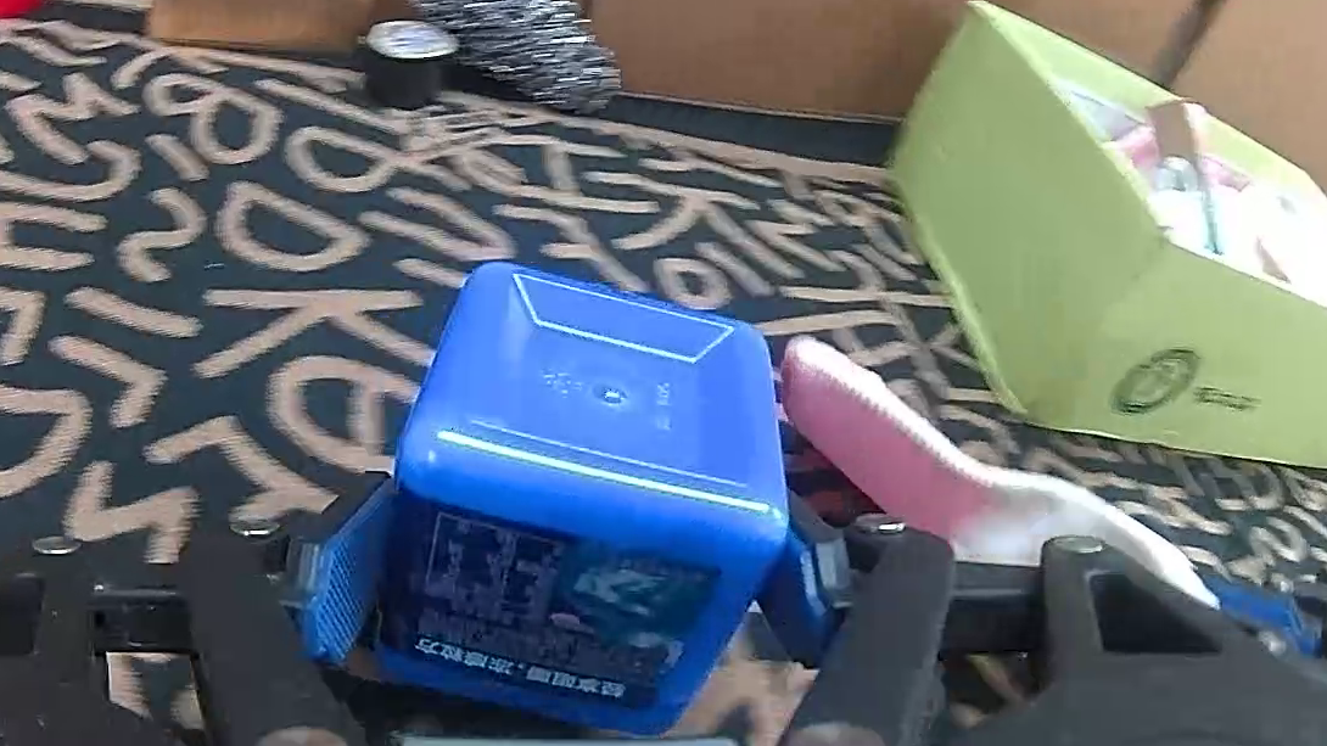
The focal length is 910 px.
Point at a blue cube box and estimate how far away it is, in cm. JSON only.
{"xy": [593, 516], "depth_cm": 10.6}
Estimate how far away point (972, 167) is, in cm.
33.3
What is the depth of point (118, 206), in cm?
21.8
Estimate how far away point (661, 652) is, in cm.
11.7
